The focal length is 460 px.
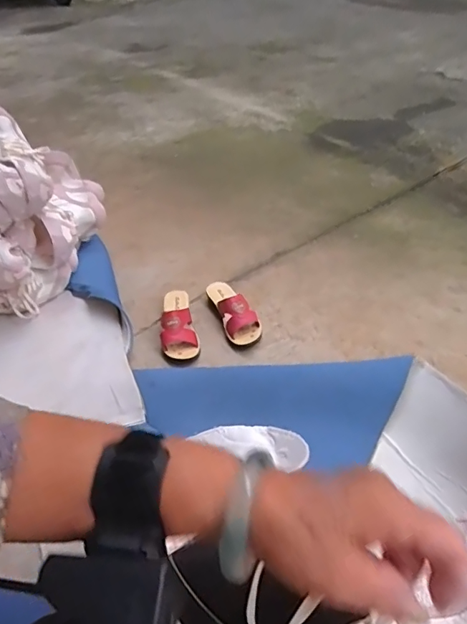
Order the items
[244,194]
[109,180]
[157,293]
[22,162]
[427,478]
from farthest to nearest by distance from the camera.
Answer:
[109,180], [244,194], [157,293], [22,162], [427,478]

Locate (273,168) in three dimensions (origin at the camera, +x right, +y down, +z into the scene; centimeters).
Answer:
(15.0, -53.1, 170.6)

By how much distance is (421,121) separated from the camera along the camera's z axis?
1965mm

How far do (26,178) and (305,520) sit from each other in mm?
1010

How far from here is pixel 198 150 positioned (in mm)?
1824

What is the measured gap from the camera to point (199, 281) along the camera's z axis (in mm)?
1316

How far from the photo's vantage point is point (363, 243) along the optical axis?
1.35 meters

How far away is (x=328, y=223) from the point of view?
58.04 inches

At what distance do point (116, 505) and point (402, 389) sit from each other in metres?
0.77

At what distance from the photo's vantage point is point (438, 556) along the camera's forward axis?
222 mm

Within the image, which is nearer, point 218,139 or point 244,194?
point 244,194

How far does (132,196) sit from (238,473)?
60.60 inches

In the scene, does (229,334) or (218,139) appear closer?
(229,334)

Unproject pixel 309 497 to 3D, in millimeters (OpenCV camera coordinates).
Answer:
(37, 90, 222)

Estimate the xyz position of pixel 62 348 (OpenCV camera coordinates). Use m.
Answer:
(-0.396, 0.086, 1.064)

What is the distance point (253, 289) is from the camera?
4.072ft

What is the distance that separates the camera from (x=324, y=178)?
165.4 centimetres

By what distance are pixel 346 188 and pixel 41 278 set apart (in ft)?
3.43

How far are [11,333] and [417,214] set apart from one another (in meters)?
1.23

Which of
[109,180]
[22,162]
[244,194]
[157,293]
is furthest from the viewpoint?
[109,180]

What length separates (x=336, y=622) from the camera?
1.006 feet

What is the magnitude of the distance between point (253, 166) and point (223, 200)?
0.867 feet

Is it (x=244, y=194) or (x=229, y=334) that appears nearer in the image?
(x=229, y=334)
